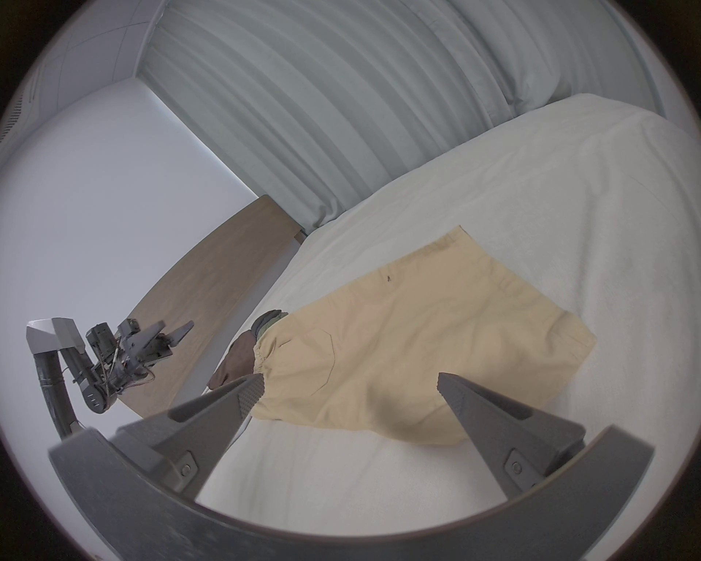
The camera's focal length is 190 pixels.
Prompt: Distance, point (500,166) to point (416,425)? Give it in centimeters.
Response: It's about 56.7 cm.

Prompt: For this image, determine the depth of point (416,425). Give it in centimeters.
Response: Somewhere near 12.7 cm.

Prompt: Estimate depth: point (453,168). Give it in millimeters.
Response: 538 mm.

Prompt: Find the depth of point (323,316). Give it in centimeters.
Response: Roughly 34.4 cm from the viewpoint.

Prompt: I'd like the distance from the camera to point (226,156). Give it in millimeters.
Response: Approximately 1040 mm.

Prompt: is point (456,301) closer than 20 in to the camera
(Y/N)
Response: Y

